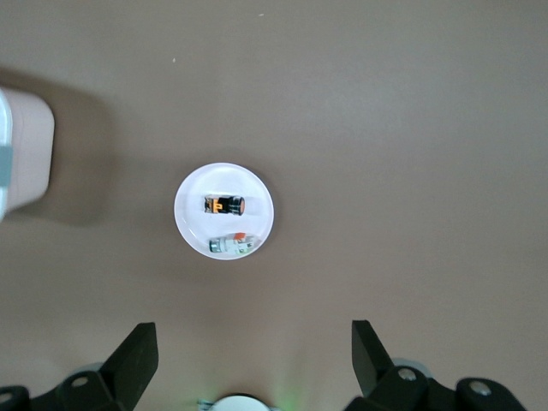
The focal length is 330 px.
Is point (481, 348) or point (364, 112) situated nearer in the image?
point (364, 112)

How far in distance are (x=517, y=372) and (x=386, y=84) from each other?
0.65 metres

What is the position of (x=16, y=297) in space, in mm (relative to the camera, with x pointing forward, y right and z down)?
(691, -546, 191)

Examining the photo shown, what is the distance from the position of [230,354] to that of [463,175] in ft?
1.91

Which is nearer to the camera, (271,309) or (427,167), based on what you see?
(427,167)

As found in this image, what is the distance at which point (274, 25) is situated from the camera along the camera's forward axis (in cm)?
55.3

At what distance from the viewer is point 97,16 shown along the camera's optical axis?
0.56 m

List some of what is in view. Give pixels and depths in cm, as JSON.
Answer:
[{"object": "plate", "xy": [259, 205], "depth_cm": 61.7}]

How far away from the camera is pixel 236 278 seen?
0.66 metres

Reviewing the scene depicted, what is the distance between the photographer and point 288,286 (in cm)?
66.1

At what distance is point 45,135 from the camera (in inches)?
22.49

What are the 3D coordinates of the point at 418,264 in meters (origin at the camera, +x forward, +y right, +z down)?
(0.639, 0.275, 0.111)

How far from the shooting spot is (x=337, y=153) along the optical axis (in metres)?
0.60

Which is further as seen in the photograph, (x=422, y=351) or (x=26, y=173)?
(x=422, y=351)

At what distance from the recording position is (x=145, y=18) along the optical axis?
1.831ft

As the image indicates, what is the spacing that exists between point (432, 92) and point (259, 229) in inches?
15.39

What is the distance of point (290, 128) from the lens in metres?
0.59

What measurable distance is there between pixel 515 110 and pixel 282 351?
63.1 centimetres
